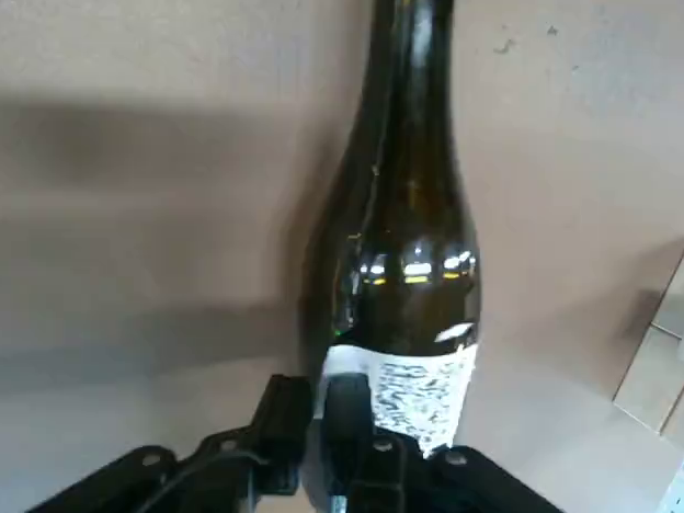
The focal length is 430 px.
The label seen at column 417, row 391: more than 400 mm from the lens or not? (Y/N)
N
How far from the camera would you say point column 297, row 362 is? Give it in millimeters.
248 mm
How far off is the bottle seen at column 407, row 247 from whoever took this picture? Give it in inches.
6.2 in
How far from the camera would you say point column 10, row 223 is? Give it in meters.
0.163 m
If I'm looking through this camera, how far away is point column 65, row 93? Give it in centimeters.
15.6 cm
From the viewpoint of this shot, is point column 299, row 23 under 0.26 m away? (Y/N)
Y
